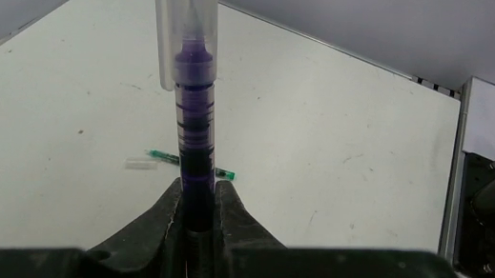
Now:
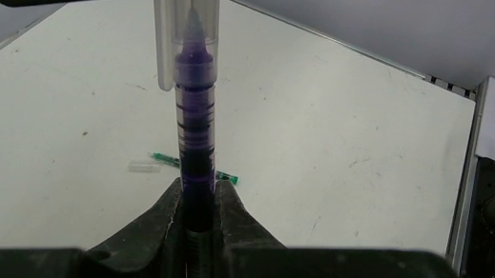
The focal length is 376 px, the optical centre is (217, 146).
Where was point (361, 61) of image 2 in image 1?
[351, 62]
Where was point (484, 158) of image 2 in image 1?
[470, 153]
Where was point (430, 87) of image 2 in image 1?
[417, 87]
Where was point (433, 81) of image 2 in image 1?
[419, 82]
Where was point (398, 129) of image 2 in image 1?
[388, 127]
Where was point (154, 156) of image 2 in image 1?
[150, 153]
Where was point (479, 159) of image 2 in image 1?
[466, 154]
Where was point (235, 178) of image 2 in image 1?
[231, 174]
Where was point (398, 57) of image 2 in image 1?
[385, 59]
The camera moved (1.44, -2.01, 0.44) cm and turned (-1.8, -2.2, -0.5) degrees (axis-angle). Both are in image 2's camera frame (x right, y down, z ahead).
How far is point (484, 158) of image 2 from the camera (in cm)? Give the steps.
Match in image 1: (470, 153)
Lens distortion: small
Without the rotation = (470, 153) rotated by (1.8, 2.2, 0.5) degrees = (491, 144)
Parallax in y = 144 - 158 = -14 px
Pixels from centre = 144 - 146 = -2 px
Depth = (focal length * move down - pixels from centre * move ahead) / parallax = (376 * (-2.01) - (-2) * 0.44) / (-14) = (-755.76 - (-0.88)) / (-14) = -754.88 / (-14) = 53.9 cm
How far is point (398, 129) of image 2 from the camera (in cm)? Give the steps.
Match in image 1: (388, 127)
Lens distortion: small
Without the rotation = (388, 127) rotated by (1.8, 2.2, 0.5) degrees = (406, 116)
Parallax in y = 116 - 129 = -13 px
Pixels from centre = 116 - 146 = -30 px
Depth = (focal length * move down - pixels from centre * move ahead) / parallax = (376 * (-2.01) - (-30) * 0.44) / (-13) = (-755.76 - (-13.2)) / (-13) = -742.56 / (-13) = 57.1 cm
